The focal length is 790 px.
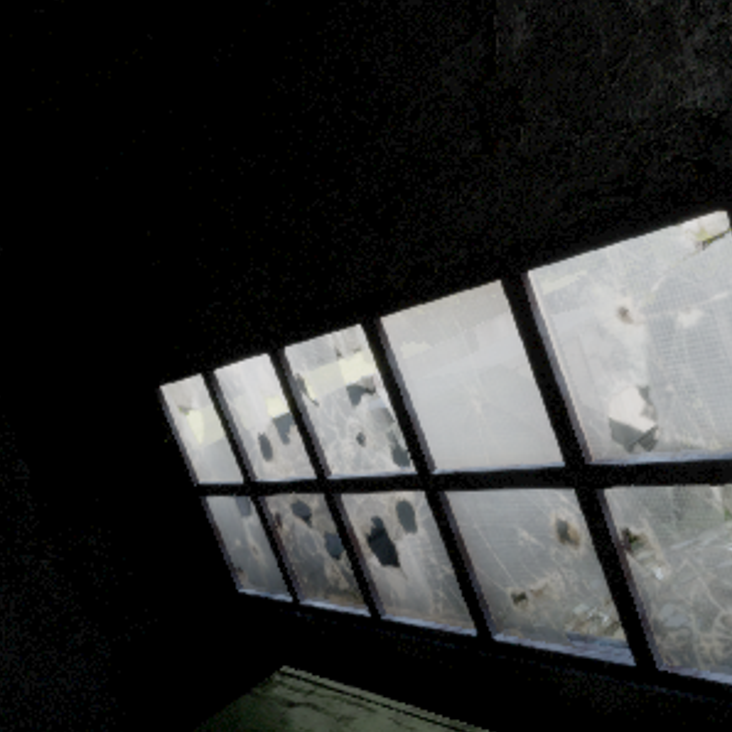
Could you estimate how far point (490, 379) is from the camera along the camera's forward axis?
39.6ft

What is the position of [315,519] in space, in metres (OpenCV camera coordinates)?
(-0.82, 2.75, 14.42)

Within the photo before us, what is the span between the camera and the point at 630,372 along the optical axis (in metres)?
14.1

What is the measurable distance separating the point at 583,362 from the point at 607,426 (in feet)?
4.09

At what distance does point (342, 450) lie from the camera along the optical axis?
48.8 ft

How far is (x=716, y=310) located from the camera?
15.0 m

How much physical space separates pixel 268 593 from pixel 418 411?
12.1 feet

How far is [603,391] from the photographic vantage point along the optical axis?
537 inches

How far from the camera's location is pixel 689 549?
36.2ft

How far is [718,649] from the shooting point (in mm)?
7612

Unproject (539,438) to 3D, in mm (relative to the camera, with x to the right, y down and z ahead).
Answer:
(2875, 1189, 12609)

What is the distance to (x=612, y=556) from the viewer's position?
403 centimetres

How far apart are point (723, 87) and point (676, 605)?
6.92m

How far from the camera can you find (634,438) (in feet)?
45.8

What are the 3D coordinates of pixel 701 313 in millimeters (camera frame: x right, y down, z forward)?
(7798, -1217, 17285)
